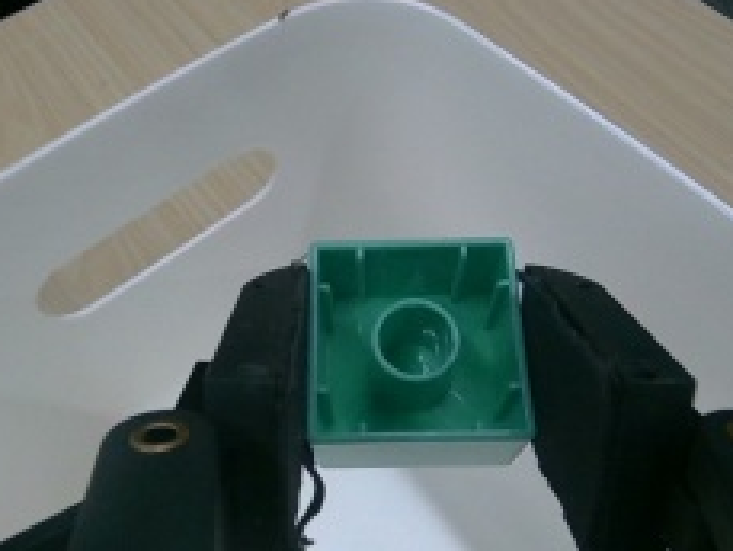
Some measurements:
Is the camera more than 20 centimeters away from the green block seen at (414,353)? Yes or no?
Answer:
No
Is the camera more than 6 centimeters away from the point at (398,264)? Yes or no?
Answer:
Yes
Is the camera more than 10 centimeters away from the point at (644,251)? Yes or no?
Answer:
Yes
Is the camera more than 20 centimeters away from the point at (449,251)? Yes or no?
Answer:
No
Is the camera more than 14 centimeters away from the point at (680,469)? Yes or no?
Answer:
No
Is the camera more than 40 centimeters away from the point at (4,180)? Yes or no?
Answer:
No
